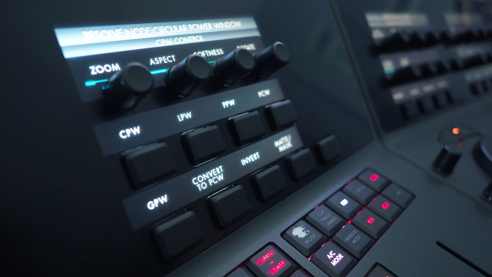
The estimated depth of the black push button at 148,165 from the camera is 14.2 centimeters.
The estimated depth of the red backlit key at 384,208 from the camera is 18.3 centimeters.
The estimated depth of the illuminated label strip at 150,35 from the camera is 15.9 centimeters.
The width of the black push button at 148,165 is 1.6 centimeters.
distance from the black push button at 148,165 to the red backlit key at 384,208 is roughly 10.2 centimeters
